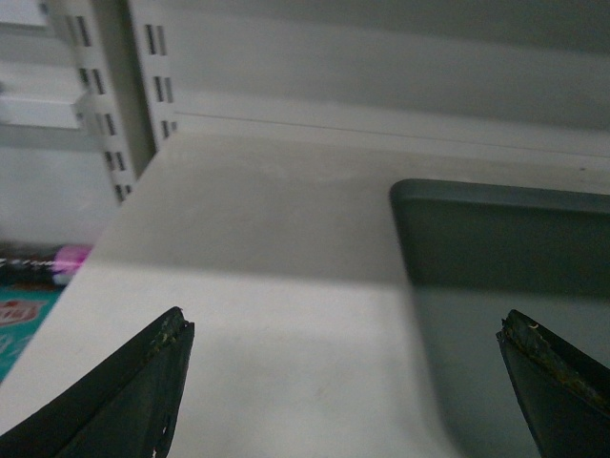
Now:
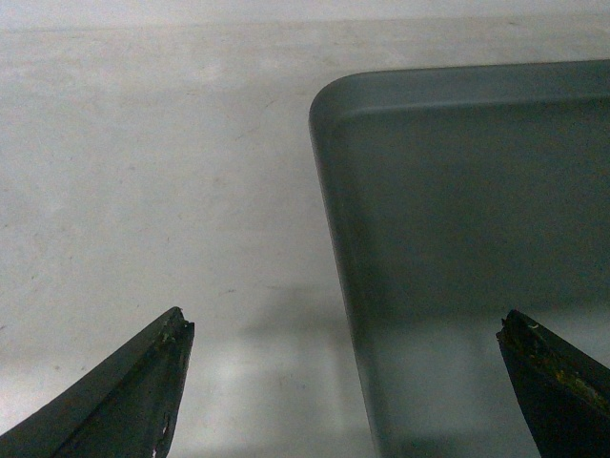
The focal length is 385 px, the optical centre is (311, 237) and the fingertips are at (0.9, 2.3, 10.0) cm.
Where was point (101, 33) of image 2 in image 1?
[274, 142]
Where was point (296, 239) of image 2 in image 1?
[377, 247]
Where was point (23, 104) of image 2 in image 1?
[239, 171]
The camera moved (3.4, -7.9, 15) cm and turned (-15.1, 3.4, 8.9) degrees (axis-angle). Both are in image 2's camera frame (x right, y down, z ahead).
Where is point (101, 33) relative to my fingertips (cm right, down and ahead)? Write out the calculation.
In image 1: (274, 142)
Lens distortion: small
With the camera's turn undone = (274, 142) rotated by (15.1, -3.4, -8.9) degrees = (221, 33)
Parallax in x = 221 - 101 = 120 px
Pixels from centre = 221 - 311 = -90 px
Depth = (focal length * move right - pixels from centre * move ahead) / parallax = (385 * 3.4 - (-90) * 15) / 120 = (1309 - (-1350)) / 120 = 2659 / 120 = 22.2 cm
Right of the camera = (x - centre x) * depth / focal length = (101 - 311) * 22.2 / 385 = -12.1 cm
Down from the camera = (y - centre y) * depth / focal length = (33 - 237) * 22.2 / 385 = -11.8 cm
Offset = (right, down, depth) - fingertips = (-12.1, -11.8, 22.2) - (0.9, 2.3, 10.0) = (-13.0, -14.1, 12.2) cm
Between the fingers? no
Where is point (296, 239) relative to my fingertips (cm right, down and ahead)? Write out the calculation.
In image 1: (377, 247)
Lens distortion: small
With the camera's turn undone = (377, 247) rotated by (15.1, -3.4, -8.9) degrees = (348, 136)
Parallax in y = 136 - 239 = -103 px
Pixels from centre = 136 - 237 = -101 px
Depth = (focal length * move down - pixels from centre * move ahead) / parallax = (385 * (-7.9) - (-101) * 15) / (-103) = (-3041.5 - (-1515)) / (-103) = -1526.5 / (-103) = 14.8 cm
Right of the camera = (x - centre x) * depth / focal length = (296 - 311) * 14.8 / 385 = -0.6 cm
Down from the camera = (y - centre y) * depth / focal length = (239 - 237) * 14.8 / 385 = 0.1 cm
Offset = (right, down, depth) - fingertips = (-0.6, 0.1, 14.8) - (0.9, 2.3, 10.0) = (-1.5, -2.2, 4.8) cm
Between the fingers? no
